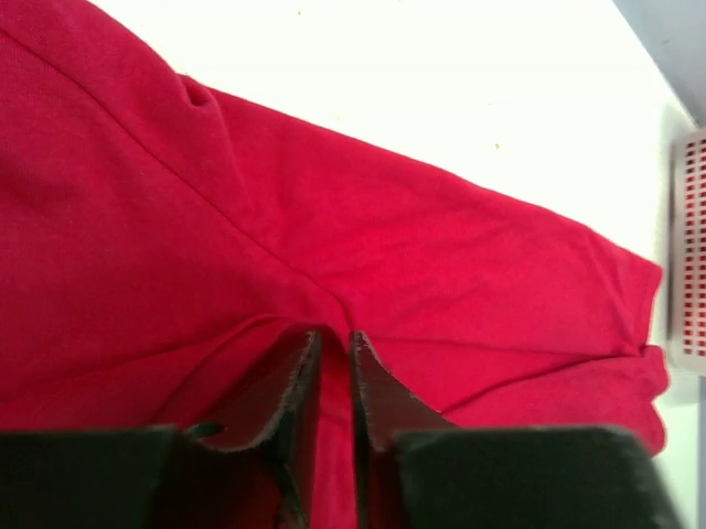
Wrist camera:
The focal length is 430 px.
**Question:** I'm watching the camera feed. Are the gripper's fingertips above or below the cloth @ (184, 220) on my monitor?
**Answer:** below

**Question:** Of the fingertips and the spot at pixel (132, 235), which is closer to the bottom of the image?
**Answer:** the fingertips

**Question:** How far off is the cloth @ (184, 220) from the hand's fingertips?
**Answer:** approx 64 millimetres

